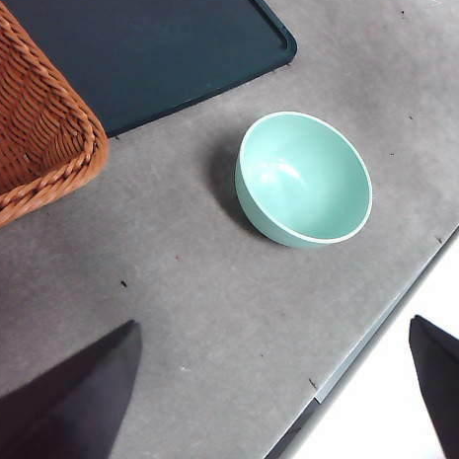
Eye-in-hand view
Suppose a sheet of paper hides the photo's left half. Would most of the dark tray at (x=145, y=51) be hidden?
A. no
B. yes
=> B. yes
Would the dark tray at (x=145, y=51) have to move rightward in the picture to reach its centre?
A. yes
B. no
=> A. yes
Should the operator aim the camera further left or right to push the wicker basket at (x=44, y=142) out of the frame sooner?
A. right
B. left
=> A. right
